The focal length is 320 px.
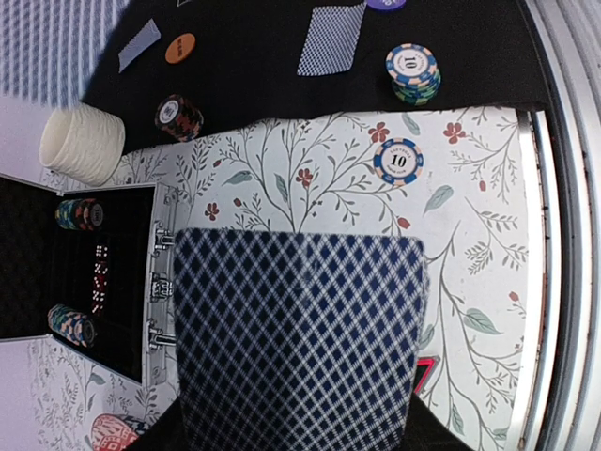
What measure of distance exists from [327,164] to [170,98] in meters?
0.178

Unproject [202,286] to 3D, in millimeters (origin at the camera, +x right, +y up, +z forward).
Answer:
(-19, -13, 62)

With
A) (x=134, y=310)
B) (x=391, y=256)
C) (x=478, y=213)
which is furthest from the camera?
(x=134, y=310)

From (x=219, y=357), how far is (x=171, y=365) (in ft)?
0.920

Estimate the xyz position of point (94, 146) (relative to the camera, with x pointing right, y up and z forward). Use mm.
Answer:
(-242, 89, 321)

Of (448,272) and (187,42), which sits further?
(187,42)

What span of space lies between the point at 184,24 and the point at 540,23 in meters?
0.436

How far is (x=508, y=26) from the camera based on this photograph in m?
0.213

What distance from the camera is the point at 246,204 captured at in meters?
0.286

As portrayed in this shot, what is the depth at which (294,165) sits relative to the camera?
0.903ft

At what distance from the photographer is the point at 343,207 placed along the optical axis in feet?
0.834

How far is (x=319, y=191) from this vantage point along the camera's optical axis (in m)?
0.263

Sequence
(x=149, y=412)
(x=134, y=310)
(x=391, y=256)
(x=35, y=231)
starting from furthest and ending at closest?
1. (x=35, y=231)
2. (x=149, y=412)
3. (x=134, y=310)
4. (x=391, y=256)

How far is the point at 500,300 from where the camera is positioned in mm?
200

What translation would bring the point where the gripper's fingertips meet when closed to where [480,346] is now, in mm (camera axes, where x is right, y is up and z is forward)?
(135, -41, 106)

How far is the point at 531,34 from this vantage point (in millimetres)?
212

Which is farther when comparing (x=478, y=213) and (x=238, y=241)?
(x=478, y=213)

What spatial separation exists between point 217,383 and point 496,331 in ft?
0.714

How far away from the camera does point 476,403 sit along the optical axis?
191 millimetres

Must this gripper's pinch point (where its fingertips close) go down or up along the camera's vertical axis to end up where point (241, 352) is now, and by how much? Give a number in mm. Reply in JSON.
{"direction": "up", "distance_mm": 25}

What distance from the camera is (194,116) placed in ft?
1.006

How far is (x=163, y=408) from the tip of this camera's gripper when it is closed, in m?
0.282

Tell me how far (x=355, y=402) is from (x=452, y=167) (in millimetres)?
216

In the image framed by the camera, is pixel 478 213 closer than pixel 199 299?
No

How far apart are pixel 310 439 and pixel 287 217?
0.215 meters

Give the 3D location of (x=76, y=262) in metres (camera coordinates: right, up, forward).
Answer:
(-0.298, -0.055, 0.358)

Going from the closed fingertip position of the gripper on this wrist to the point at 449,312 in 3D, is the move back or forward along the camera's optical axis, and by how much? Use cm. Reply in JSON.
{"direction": "forward", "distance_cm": 11.9}
